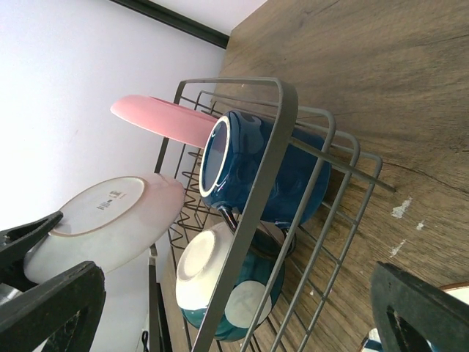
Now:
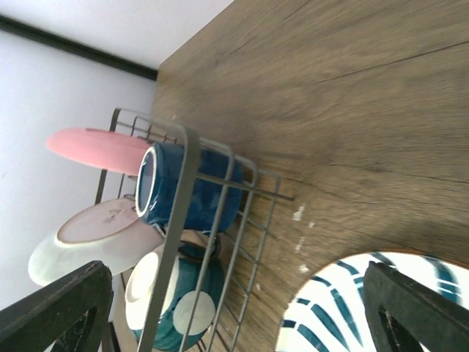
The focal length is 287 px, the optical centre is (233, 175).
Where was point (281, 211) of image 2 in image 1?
[373, 203]
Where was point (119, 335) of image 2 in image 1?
[165, 299]
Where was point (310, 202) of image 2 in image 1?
[421, 197]
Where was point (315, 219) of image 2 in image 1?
[427, 220]
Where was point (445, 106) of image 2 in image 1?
out of view
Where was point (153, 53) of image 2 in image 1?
[226, 17]
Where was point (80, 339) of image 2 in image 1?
on the gripper
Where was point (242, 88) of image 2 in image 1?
[332, 51]
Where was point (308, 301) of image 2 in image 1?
hidden
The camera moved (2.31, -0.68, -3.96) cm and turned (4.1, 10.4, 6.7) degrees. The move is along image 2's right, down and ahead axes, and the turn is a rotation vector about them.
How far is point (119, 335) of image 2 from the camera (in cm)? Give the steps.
Match in image 1: (165, 299)
Lens distortion: small
Corrected for the turn = (165, 299) rotated by (-4.1, -10.4, -6.7) degrees = (121, 344)
Disparity in y = 344 - 335 = 9 px, too small to triangulate
Depth ≈ 68.4 cm
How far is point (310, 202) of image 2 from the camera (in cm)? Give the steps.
Match in image 1: (421, 197)
Lens distortion: small
Corrected for the turn = (421, 197) rotated by (-4.1, -10.4, -6.7) degrees = (357, 197)
Disparity in x = 357 - 310 = 47 px
Pixels from centre = 357 - 233 = 124 px
Depth = (focal length * move right - pixels from centre * move ahead) / disparity = (287 * 2.31 - 124 * (-3.96)) / 47 = (662.97 - (-491.04)) / 47 = 1154.01 / 47 = 24.6 cm
